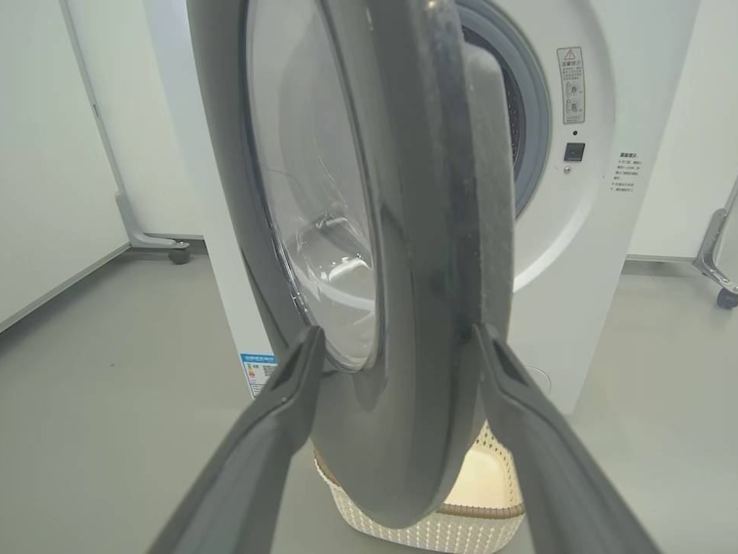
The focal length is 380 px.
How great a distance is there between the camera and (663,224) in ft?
3.321

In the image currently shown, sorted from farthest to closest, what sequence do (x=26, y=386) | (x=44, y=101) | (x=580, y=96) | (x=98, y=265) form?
(x=98, y=265)
(x=44, y=101)
(x=26, y=386)
(x=580, y=96)

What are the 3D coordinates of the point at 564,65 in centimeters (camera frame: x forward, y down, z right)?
(39.6, -22.7, 21.0)

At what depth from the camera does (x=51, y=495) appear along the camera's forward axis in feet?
1.785

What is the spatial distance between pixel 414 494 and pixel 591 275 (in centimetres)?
43.8

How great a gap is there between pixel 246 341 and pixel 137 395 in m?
0.302

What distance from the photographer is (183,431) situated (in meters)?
0.648

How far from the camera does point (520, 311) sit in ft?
1.701

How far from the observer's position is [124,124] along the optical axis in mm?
1085

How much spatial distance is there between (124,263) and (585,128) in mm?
1333

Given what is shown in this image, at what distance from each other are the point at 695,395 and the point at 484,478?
1.614 feet

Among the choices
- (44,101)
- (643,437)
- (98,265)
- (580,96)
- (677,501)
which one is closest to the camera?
(580,96)

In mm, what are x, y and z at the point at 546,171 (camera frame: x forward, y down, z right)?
(448, -128, 216)

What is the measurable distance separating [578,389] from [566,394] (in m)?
0.021

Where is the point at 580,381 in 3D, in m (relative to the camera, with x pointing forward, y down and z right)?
(0.570, 0.167, 0.339)

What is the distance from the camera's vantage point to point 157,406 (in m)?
0.699

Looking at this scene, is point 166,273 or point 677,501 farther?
point 166,273

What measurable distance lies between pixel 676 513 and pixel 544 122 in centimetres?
56.7

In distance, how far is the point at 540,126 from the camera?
424 mm

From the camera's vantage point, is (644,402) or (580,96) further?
(644,402)

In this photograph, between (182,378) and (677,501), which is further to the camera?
(182,378)

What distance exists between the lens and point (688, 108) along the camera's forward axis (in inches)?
34.06

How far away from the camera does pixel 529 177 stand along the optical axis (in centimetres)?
45.1
